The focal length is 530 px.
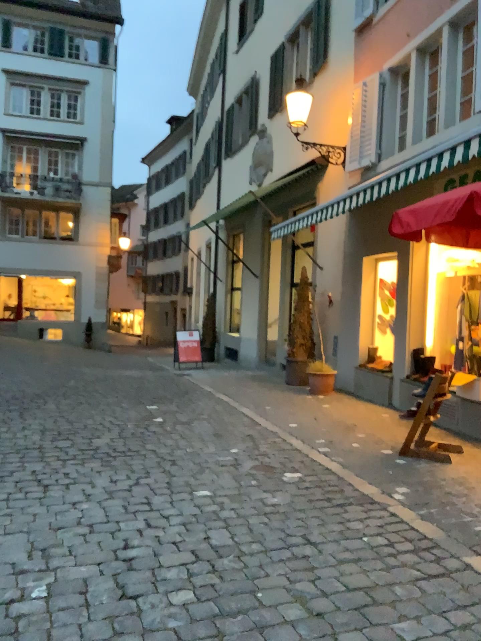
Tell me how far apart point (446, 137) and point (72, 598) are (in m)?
3.91

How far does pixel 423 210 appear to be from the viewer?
307cm

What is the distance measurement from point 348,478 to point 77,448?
231 cm

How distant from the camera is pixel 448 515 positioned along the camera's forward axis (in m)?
3.48

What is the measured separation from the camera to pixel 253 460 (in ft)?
14.9

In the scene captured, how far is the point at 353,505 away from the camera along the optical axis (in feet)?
11.8

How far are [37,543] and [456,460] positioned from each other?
11.2 feet

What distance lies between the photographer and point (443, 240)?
130 inches

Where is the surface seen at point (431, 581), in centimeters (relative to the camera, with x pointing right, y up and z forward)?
(95, -133, 265)

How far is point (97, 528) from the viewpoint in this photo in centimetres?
307

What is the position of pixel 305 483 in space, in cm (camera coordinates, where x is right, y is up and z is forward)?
(50, -129, 403)

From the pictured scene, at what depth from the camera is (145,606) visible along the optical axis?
2316mm

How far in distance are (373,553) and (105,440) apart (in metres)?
2.83

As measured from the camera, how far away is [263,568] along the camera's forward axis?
2.68m

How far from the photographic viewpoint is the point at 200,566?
268cm

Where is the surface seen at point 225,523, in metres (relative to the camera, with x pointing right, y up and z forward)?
(-0.08, -1.27, 3.21)
